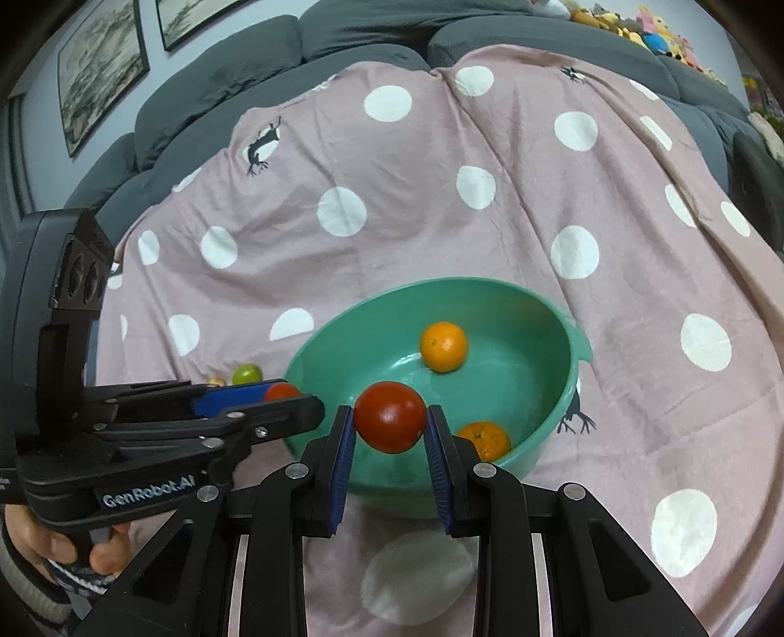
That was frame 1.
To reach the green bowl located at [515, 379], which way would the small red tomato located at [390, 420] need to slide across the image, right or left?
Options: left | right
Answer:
right
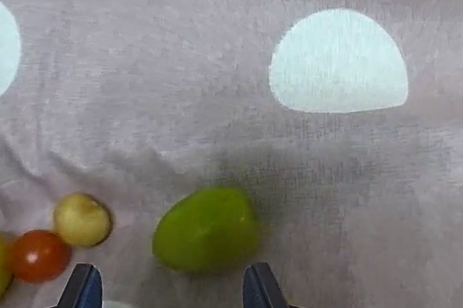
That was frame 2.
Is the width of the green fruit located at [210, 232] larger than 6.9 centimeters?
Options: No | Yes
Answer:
No
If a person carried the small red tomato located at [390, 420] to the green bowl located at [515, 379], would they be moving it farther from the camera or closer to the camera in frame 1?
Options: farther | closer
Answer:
farther
